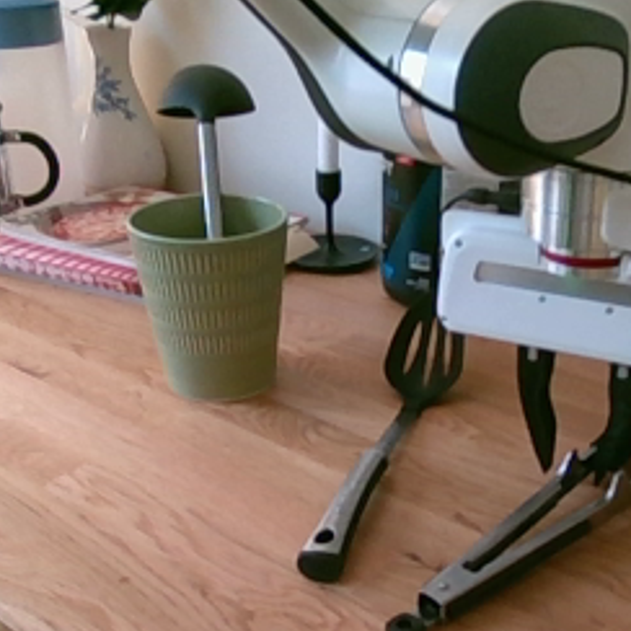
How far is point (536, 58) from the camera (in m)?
0.493
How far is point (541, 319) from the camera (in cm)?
65.8
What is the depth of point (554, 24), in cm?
49.2
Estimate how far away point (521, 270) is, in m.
0.654
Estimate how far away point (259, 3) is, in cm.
53.8
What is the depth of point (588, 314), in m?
0.640
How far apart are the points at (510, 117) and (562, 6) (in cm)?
6.0
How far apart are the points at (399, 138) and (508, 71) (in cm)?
8.4
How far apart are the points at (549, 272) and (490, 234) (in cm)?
4.6
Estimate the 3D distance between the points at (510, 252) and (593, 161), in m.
0.092
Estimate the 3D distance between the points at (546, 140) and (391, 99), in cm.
8.7
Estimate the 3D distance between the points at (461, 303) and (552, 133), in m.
0.184
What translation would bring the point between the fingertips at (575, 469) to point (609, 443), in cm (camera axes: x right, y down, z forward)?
1.6, -1.7, -3.6
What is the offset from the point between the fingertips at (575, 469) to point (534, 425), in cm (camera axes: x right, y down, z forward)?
-3.1, -3.0, -1.1
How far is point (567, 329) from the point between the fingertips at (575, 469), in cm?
11.1
